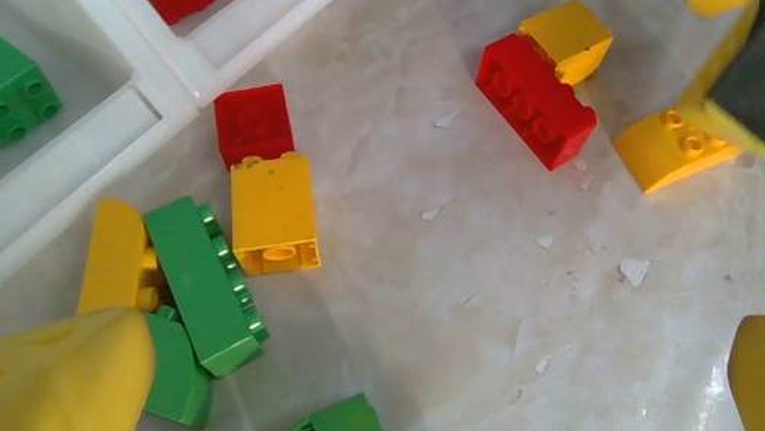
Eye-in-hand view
**Question:** In the real world, how long is the red lego at (542,110)? Use inches.
**Answer:** 2.7 inches

**Question:** Guess how far the green lego at (12,95) is from the lens. Use inches.
**Answer:** 9.8 inches

**Question:** Measure the width of the yellow lego at (568,30) from the image. Use inches.
**Answer:** 1.6 inches

**Question:** What is the depth value of the red lego at (542,110)? Use inches.
**Answer:** 10.8 inches

